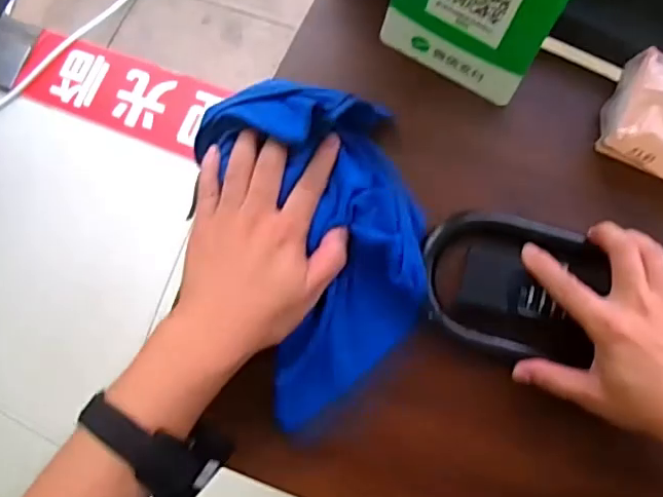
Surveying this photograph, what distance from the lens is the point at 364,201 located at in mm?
442

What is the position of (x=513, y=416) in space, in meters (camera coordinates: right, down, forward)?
(0.134, 0.126, 0.447)

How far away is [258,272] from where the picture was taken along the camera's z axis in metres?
0.405

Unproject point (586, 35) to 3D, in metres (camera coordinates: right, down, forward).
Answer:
(0.202, -0.178, 0.465)

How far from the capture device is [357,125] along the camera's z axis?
0.449 metres

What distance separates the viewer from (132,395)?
0.357 metres

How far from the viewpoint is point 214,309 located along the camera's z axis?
15.34 inches

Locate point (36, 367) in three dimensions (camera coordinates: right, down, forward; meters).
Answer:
(-0.928, 0.349, 1.793)

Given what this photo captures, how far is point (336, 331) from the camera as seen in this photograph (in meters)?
0.435

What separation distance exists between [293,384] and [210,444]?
0.235 feet

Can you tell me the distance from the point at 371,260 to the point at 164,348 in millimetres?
153

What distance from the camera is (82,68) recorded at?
1.479 metres

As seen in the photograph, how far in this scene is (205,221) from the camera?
0.432 meters

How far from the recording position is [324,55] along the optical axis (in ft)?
1.598
